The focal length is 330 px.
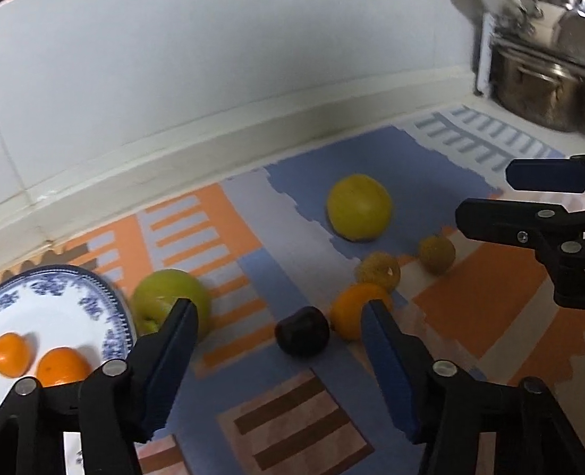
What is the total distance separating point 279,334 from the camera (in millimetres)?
174

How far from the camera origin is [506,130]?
1.254 ft

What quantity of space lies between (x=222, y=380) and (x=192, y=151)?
0.230 metres

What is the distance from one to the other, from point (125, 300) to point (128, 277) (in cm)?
3.5

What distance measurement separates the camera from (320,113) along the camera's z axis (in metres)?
0.368

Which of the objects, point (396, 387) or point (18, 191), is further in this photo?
point (18, 191)

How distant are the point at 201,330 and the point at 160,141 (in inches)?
8.19

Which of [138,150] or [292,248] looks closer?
[292,248]

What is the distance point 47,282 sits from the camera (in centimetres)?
21.8

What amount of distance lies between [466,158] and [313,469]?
0.349m

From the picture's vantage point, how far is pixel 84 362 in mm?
153

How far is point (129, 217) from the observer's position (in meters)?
0.284

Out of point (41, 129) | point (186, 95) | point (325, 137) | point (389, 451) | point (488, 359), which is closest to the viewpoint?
point (389, 451)

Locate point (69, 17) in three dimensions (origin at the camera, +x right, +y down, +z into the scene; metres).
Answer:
(-0.189, -0.187, 0.182)

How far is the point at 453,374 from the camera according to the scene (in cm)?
7.2

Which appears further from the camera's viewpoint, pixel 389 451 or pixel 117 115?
pixel 117 115

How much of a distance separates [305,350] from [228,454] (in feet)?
0.235

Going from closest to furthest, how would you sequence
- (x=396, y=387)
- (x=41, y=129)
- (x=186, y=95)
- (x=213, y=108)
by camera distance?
(x=396, y=387), (x=41, y=129), (x=186, y=95), (x=213, y=108)

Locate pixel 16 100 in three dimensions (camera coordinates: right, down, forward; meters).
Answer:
(-0.245, -0.119, 0.194)

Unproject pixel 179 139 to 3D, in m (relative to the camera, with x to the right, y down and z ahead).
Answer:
(-0.115, -0.100, 0.309)

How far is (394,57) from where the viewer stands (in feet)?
1.294

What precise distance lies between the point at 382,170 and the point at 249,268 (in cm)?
17.7

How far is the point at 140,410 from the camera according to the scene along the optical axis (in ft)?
0.208
